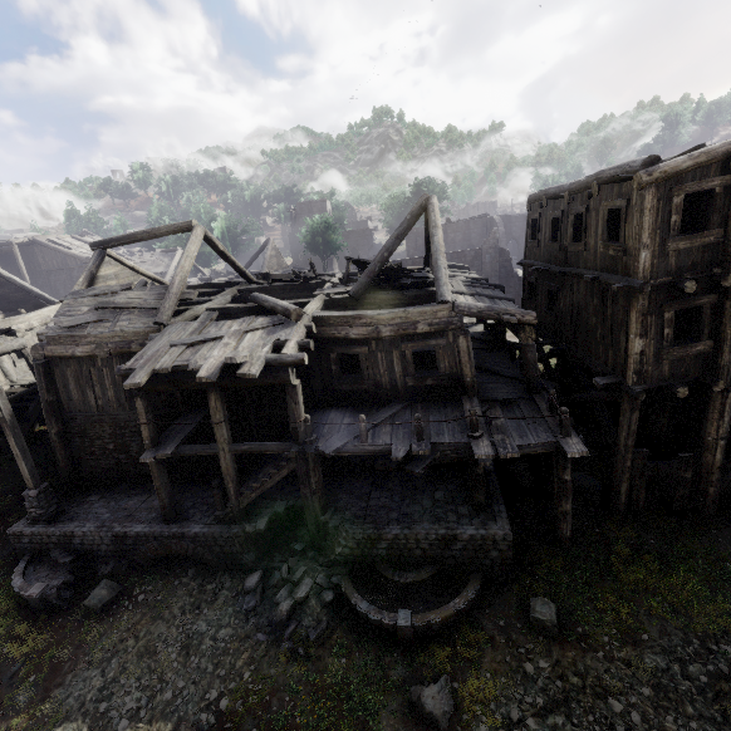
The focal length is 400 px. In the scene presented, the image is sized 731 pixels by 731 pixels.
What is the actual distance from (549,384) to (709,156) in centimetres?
711

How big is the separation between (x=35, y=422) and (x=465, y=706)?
2329 cm

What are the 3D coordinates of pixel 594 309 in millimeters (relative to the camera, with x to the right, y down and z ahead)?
(7220, -1774, 12701)

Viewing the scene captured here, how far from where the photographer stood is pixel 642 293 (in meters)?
10.2

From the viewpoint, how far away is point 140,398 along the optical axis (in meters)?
11.4

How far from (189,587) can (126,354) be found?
7.67 metres

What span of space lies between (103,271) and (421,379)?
14343 mm

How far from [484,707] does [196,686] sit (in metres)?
6.71

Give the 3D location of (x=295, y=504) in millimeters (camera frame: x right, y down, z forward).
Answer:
(-2212, 4387, 12811)

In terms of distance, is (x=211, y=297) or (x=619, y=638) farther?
(x=211, y=297)

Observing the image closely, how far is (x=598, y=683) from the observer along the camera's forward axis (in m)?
8.86

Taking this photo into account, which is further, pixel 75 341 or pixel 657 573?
pixel 75 341

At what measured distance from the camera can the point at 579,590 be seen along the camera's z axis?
10497 mm

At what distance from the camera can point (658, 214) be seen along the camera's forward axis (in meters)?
9.97

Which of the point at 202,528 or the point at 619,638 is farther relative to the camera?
the point at 202,528

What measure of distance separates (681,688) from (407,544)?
20.6 feet

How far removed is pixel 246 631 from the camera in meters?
10.8

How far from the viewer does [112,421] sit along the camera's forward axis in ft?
47.0

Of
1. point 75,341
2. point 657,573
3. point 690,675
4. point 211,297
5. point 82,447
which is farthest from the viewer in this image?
point 211,297

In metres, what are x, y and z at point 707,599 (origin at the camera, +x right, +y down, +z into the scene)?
(8.35, 5.70, 10.00)

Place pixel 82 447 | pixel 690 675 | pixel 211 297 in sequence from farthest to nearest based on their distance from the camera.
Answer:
pixel 211 297 → pixel 82 447 → pixel 690 675

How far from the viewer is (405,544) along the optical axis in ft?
36.2

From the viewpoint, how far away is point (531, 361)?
40.2 feet
